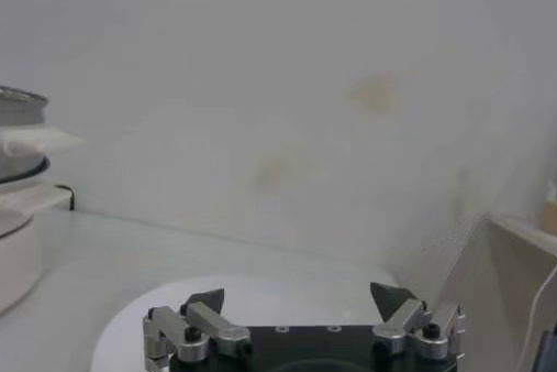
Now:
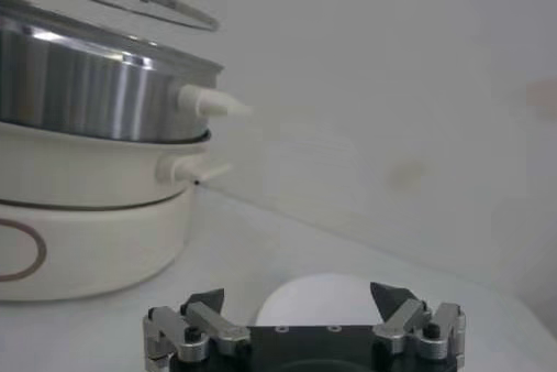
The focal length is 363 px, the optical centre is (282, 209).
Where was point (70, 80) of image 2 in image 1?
out of view
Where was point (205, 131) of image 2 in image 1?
[42, 162]
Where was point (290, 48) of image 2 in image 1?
[147, 69]
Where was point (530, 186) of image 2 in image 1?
[376, 172]
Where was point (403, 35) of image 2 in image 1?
[248, 50]
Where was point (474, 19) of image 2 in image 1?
[305, 33]
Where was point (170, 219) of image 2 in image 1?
[17, 252]
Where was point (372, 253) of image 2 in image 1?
[253, 250]
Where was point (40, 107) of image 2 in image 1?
out of view
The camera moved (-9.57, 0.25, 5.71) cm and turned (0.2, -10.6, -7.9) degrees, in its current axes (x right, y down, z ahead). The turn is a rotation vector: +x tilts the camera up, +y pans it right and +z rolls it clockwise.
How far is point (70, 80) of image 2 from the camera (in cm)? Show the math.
Match in image 1: out of view, so can't triangulate
Depth ≈ 23.8 cm
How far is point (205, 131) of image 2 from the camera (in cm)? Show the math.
Match in image 1: (42, 162)
Lens distortion: small
With the camera's turn undone = (42, 162) rotated by (-0.2, 10.6, 7.9) degrees = (136, 142)
Shift in x = 136 - 205 = -69 px
Pixels from centre = 136 - 282 = -146 px
Depth = (focal length * move right - pixels from centre * move ahead) / shift = (363 * (-9.57) - (-146) * 5.71) / (-69) = (-3473.91 - (-833.66)) / (-69) = -2640.25 / (-69) = 38.3 cm
